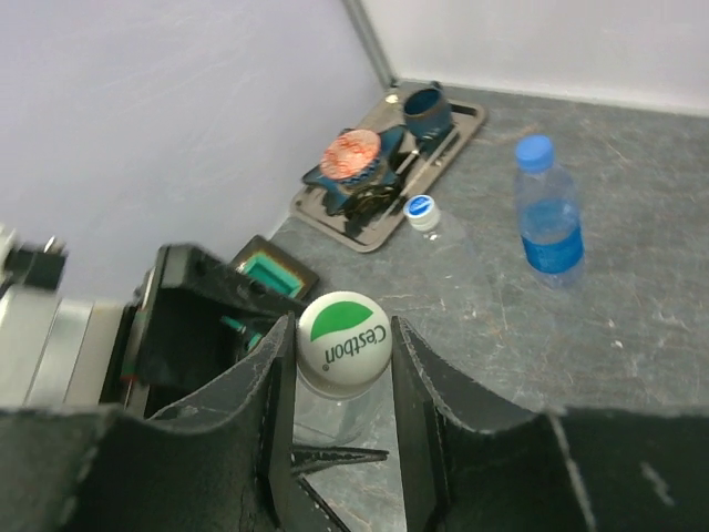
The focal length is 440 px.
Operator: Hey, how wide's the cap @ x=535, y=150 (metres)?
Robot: 0.033 metres
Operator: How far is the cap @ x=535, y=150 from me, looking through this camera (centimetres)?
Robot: 39.4 centimetres.
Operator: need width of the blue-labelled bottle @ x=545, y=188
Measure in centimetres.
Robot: 6.1 centimetres wide.
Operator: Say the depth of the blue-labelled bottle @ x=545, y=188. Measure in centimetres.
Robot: 41.6 centimetres.
